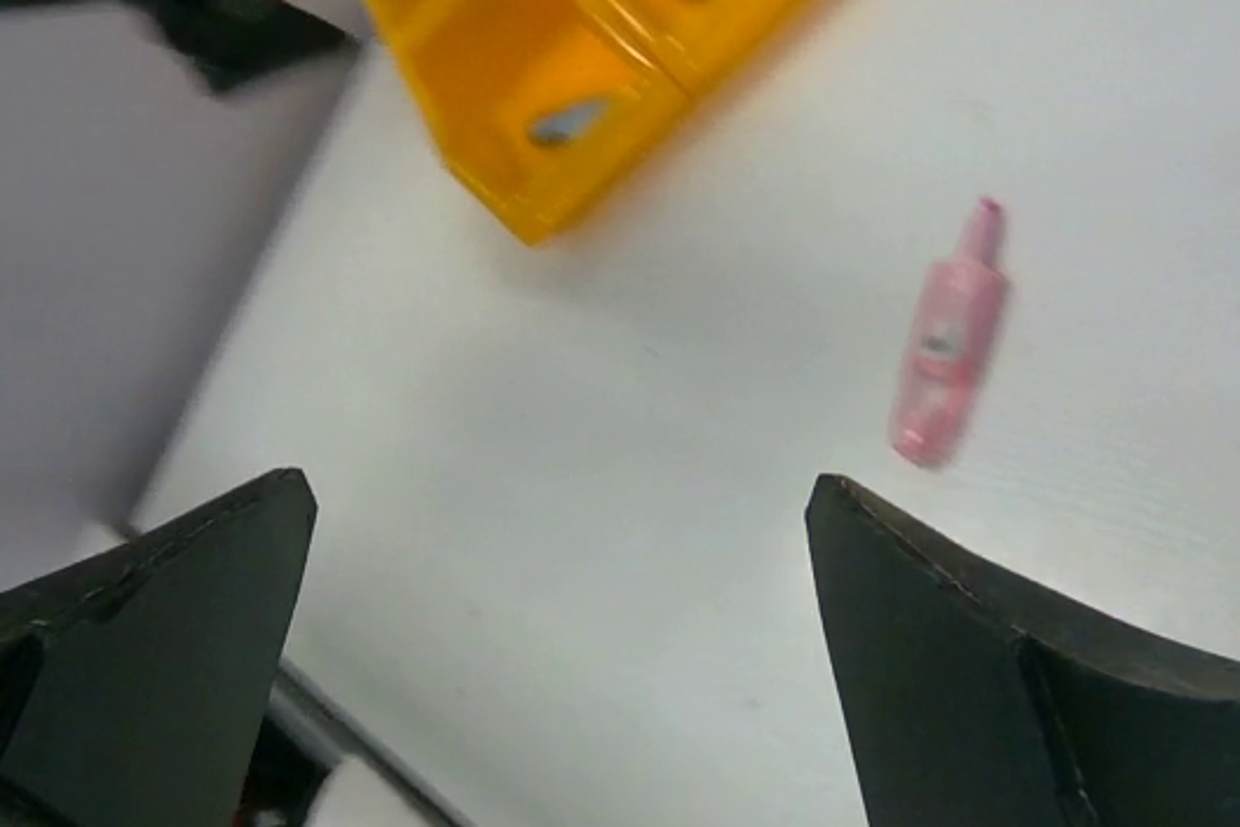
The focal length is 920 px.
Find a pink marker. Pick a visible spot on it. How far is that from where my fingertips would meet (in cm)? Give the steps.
Where the fingertips would meet: pixel (554, 496), depth ≈ 14.9 cm
Pink marker: pixel (962, 296), depth ≈ 36.1 cm
Forward = object depth - fingertip depth = 36.1 - 14.9 = 21.2 cm
Right of the fingertips ≈ 15.2 cm
Down from the fingertips ≈ -5.1 cm
Total distance = sqrt(forward^2 + right^2 + down^2) = sqrt(21.2^2 + 15.2^2 + (-5.1)^2) = 26.6 cm
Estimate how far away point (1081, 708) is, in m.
0.067
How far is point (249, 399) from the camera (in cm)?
69.3
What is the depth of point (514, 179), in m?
0.551
